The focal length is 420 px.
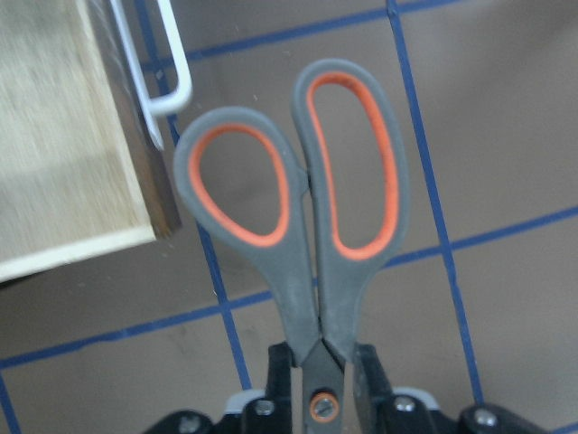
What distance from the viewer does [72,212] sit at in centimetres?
29.2

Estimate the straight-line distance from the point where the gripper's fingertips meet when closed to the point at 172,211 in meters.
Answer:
0.149

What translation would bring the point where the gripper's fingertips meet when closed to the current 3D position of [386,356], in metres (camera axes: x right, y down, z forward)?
(0.089, 0.088, 0.283)

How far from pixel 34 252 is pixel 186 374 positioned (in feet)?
0.682

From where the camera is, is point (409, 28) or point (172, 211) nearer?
point (172, 211)

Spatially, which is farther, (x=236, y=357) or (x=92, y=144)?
(x=236, y=357)

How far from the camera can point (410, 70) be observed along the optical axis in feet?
1.377

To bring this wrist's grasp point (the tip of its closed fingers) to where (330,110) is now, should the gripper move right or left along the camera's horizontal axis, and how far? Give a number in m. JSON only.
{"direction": "right", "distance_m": 0.028}

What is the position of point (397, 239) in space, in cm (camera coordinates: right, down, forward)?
(3.8, 0.7, 14.8)

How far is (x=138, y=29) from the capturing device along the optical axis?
1.313 feet

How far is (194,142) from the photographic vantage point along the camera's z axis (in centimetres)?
14.0

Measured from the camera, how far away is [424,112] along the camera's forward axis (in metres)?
0.424

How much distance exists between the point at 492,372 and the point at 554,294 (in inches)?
4.23

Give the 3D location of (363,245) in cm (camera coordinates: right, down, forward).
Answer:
(7.6, 2.8, 43.2)

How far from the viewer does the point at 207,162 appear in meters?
0.414

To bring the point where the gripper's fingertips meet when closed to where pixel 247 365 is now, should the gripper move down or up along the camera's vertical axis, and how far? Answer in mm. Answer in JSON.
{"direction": "down", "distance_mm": 94}

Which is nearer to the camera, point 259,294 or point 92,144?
point 92,144

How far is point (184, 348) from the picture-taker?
1.402ft

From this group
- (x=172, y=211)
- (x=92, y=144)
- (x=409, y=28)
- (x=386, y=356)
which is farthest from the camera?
(x=386, y=356)

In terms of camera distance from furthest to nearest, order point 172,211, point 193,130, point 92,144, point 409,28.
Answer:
1. point 409,28
2. point 92,144
3. point 172,211
4. point 193,130

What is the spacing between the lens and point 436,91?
42.3cm

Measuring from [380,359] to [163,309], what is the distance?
0.232 m

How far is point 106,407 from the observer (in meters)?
0.427

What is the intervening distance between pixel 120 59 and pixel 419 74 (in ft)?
0.979

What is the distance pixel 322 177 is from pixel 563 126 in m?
0.409

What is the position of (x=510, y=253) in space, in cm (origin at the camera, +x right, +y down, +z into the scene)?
(23.3, 3.7, 44.3)

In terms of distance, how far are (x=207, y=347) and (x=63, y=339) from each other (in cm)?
14.3
